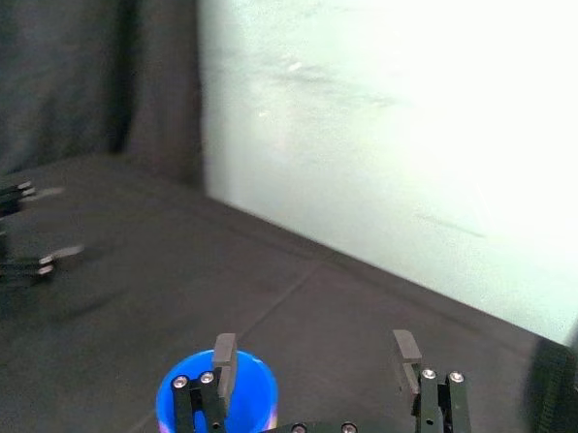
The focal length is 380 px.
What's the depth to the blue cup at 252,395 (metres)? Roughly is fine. 0.24
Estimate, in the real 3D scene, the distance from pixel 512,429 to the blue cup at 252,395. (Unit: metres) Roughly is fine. 0.23
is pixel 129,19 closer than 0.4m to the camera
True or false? false
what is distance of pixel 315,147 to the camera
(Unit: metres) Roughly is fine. 0.81
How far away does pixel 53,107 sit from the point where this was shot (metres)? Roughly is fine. 0.71
